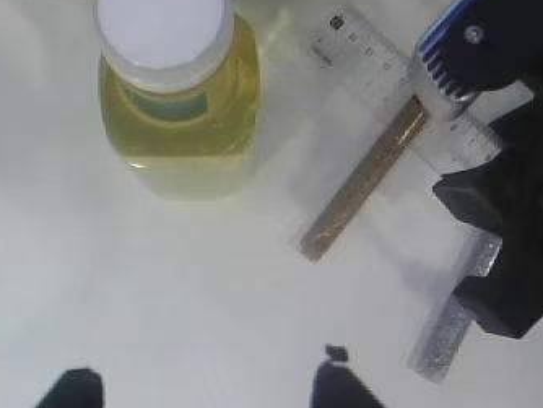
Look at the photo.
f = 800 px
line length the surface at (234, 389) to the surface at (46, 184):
147 millimeters
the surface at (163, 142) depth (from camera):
291 millimeters
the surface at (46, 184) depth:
420 millimeters
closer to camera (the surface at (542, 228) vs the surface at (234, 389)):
the surface at (542, 228)
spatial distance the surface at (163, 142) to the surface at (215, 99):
32 millimeters
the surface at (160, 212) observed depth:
421 millimeters
